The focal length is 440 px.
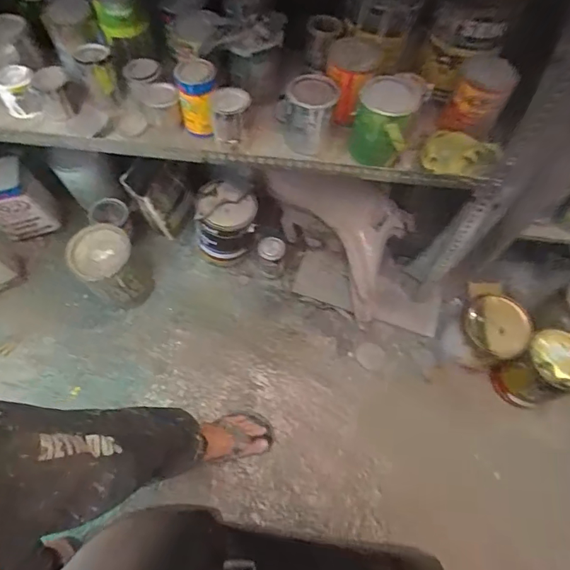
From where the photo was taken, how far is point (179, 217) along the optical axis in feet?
4.383

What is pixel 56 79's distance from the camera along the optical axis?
0.942 m

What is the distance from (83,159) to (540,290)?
1.458 metres

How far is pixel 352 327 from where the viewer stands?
4.137 ft

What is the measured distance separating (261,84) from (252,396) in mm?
779

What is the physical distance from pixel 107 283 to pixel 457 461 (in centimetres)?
102.1

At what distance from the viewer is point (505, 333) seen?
41.06 inches

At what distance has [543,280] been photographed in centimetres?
137.8

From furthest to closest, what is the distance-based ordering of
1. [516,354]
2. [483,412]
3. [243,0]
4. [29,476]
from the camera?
[483,412]
[516,354]
[243,0]
[29,476]

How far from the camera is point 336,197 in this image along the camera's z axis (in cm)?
121.9

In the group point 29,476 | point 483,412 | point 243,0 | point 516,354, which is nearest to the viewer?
point 29,476

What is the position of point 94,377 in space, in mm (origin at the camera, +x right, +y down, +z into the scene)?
(-534, 258, 1223)

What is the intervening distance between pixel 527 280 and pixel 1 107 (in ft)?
4.877

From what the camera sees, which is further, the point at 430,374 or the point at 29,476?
the point at 430,374

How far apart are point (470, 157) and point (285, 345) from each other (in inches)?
27.45

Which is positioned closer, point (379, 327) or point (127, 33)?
point (127, 33)

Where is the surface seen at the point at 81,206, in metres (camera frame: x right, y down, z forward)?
(-0.654, -0.252, 1.401)

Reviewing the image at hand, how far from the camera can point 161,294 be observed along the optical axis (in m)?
1.359

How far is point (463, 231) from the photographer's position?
3.202 feet

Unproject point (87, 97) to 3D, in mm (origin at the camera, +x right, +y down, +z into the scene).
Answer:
(-409, -390, 907)

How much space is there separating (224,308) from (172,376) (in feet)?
0.829

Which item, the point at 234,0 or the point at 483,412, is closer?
the point at 234,0

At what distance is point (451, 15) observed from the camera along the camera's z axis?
31.95 inches
